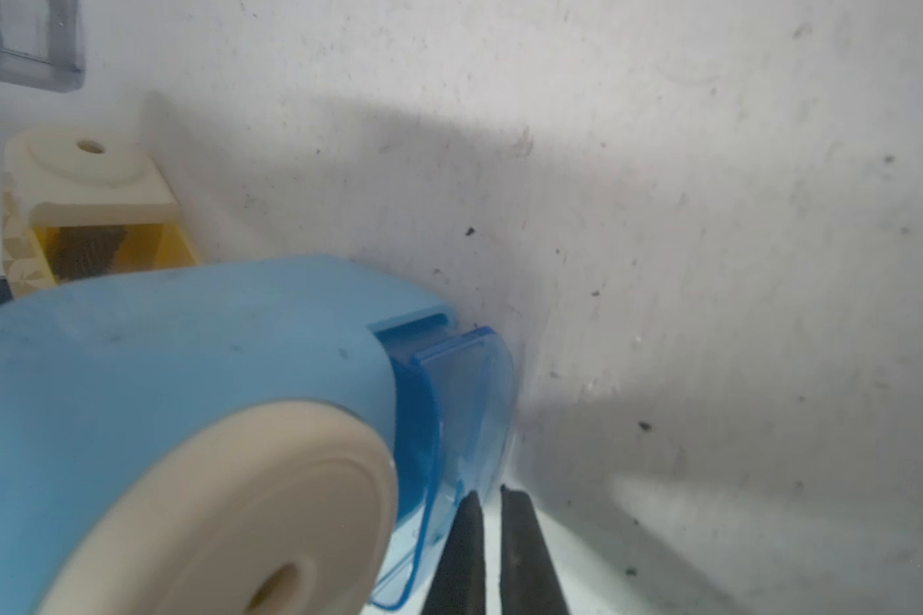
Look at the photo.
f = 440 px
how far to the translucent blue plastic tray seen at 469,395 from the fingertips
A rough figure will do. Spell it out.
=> twenty-two millimetres
